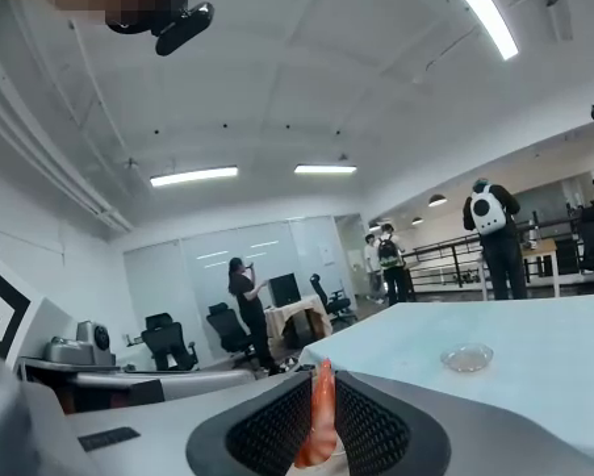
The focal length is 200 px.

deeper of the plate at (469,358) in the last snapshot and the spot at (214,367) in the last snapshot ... the spot at (214,367) in the last snapshot
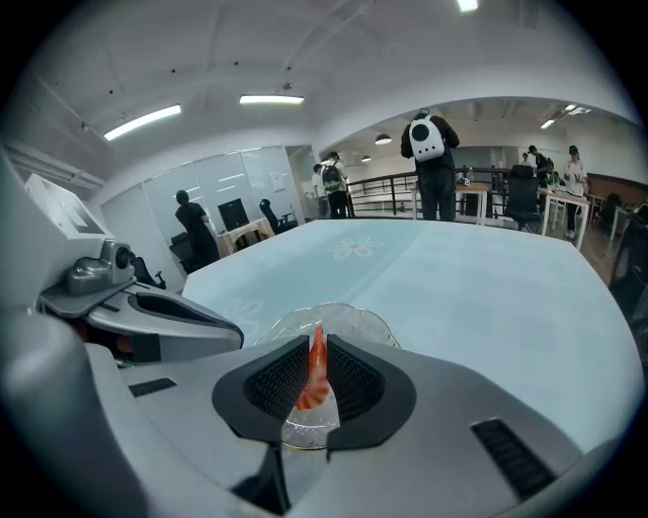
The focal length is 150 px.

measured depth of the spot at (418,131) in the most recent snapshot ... 1.05 meters
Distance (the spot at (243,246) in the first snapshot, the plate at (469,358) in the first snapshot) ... 3.65 meters
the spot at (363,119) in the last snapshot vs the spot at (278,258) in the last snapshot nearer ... the spot at (278,258) in the last snapshot
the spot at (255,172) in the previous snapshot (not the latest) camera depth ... 4.16 meters
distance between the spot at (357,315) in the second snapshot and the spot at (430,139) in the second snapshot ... 1.71 meters
